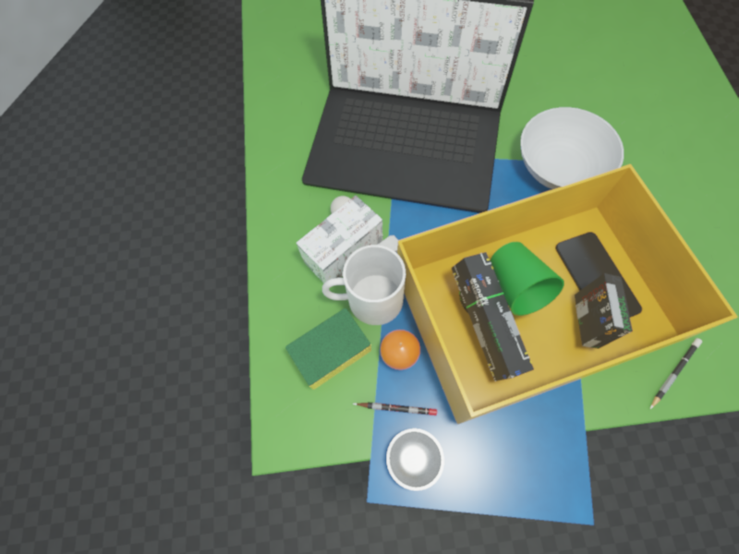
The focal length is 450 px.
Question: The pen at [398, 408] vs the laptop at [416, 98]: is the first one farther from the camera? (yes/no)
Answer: No.

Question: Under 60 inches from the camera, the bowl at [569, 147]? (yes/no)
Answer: Yes.

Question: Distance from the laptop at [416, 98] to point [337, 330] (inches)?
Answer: 19.5

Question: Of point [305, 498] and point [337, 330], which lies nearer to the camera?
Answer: point [337, 330]

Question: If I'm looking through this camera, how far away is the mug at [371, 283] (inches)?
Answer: 29.9

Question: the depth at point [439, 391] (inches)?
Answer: 27.2

